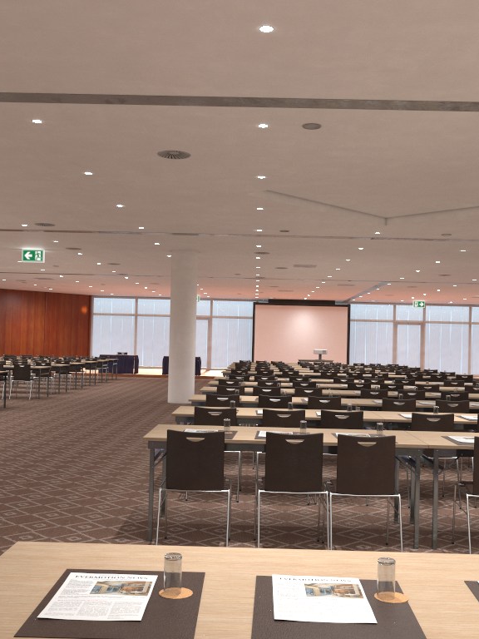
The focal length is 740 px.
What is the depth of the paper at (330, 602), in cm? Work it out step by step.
Opposite edges: (272, 598), (368, 602)
True span ≈ 29.2 cm
Apparent span = √((368 - 272)² + (602 - 598)²) = 96 px
Distance from the camera = focal length × true span / apparent span = 740 × 29.2 / 96 = 225.1 cm
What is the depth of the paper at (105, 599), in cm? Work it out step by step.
Opposite edges: (38, 616), (157, 575)
True span ≈ 37.6 cm
Apparent span = √((157 - 38)² + (616 - 575)²) = 126 px
Distance from the camera = focal length × true span / apparent span = 740 × 37.6 / 126 = 220.8 cm
